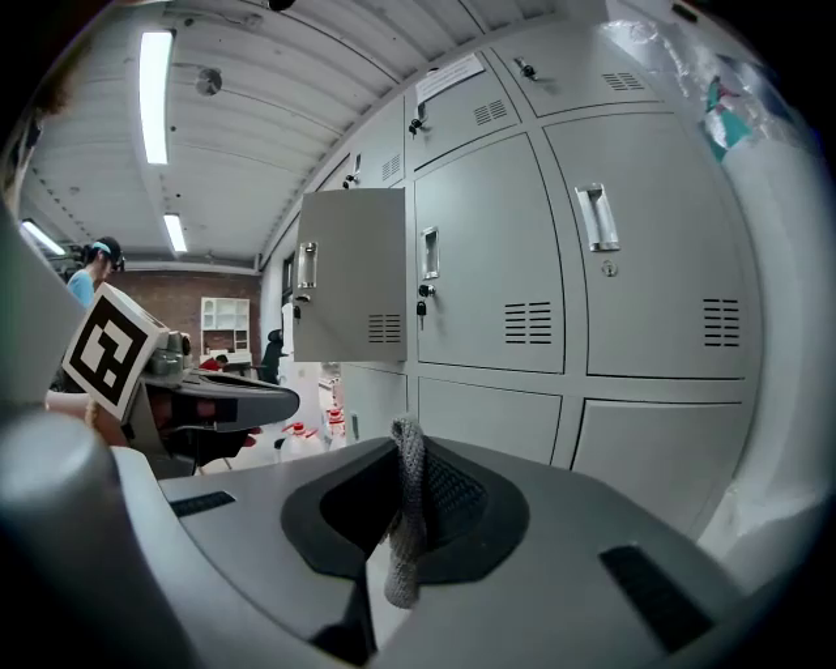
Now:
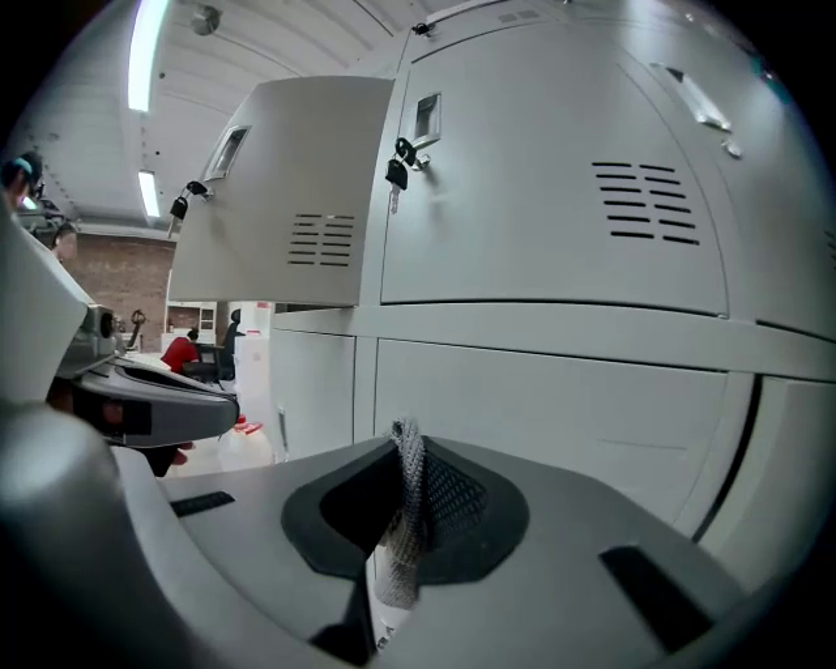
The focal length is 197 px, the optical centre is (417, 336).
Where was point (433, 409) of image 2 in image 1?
[443, 407]
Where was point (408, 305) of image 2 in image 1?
[431, 363]
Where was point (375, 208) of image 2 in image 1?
[409, 311]
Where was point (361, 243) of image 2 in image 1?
[405, 329]
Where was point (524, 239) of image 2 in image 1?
[474, 342]
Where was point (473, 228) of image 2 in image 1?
[455, 334]
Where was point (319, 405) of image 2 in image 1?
[385, 410]
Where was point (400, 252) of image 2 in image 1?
[425, 339]
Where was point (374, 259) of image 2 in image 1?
[413, 339]
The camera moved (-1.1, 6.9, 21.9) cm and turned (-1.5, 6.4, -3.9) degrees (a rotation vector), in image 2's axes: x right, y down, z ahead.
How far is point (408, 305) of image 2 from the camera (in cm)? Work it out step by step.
Same point in image 1: (431, 363)
Lens distortion: small
With the camera's turn undone = (431, 363) rotated by (1.5, -6.4, 3.9) degrees = (407, 358)
Parallax in y = 358 - 305 = 53 px
Pixels from centre = 358 - 336 = 22 px
Depth = (focal length * move down - pixels from centre * move ahead) / parallax = (197 * 6.9 - 22 * 21.9) / 53 = (1359.3 - 481.8) / 53 = 877.5 / 53 = 16.6 cm
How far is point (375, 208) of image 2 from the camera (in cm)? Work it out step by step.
Same point in image 1: (409, 311)
Lens distortion: too large to triangulate
Depth ≈ 18.6 cm
